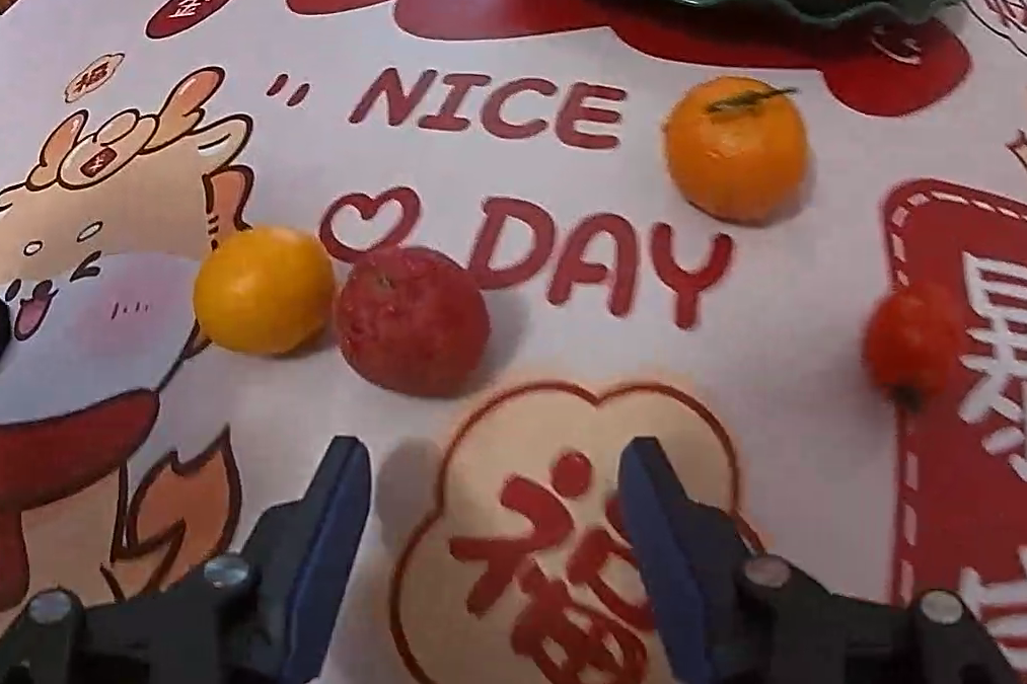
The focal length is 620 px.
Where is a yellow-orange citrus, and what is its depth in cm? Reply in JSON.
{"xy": [265, 290], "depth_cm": 13.6}
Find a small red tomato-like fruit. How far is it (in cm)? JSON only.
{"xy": [912, 337], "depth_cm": 11.3}
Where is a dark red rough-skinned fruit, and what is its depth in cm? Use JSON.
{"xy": [410, 320], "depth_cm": 12.5}
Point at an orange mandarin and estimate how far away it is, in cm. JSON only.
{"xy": [736, 144], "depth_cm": 13.8}
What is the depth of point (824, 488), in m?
0.118
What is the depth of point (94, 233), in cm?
19.1
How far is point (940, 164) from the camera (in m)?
0.166
